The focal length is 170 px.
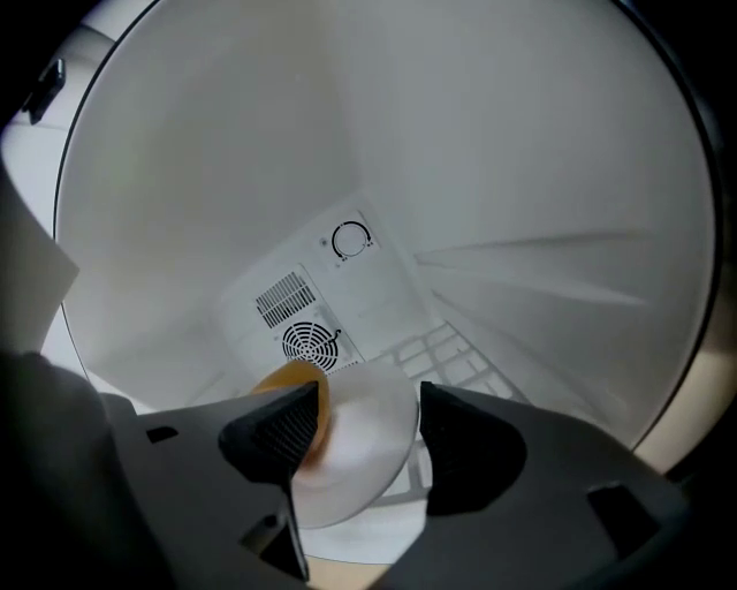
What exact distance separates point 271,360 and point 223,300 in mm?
111

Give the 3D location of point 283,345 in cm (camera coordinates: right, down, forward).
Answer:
(-11.5, 6.4, 21.6)

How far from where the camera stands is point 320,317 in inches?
8.04

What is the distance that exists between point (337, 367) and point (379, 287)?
0.118 m

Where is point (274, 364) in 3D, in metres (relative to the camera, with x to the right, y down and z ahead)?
(-0.137, 0.098, 0.226)

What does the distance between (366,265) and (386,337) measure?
0.088 metres

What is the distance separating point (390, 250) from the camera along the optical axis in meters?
0.183

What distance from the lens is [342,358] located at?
0.703ft

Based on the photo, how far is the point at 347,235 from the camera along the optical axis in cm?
18.1

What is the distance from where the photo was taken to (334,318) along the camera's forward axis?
20.4 cm

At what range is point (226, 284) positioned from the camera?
0.193 metres

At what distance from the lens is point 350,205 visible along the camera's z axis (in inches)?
6.76

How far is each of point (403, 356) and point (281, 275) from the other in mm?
176

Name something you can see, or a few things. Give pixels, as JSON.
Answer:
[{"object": "white plate", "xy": [369, 455]}, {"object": "orange", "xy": [290, 376]}]

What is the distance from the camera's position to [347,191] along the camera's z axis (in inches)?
6.40

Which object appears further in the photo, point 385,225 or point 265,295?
point 265,295

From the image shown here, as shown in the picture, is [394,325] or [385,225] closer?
[385,225]
